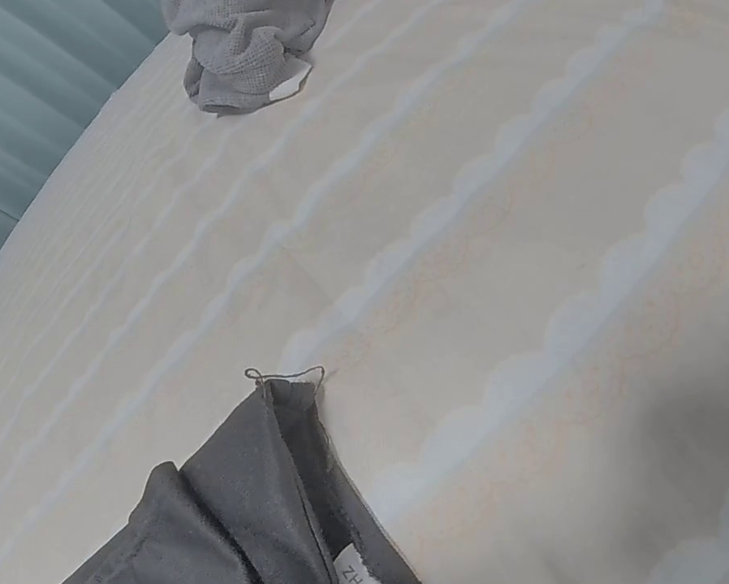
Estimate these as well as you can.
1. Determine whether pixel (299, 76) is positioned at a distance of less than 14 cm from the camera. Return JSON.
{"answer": false}
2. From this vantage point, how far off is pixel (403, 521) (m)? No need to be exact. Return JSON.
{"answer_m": 0.13}
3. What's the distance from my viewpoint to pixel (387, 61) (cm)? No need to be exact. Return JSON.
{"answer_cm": 29}
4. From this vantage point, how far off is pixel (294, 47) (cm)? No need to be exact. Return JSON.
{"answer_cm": 36}
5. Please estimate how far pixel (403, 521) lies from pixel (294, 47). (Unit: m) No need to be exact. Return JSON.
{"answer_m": 0.38}
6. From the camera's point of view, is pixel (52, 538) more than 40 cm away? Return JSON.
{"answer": false}
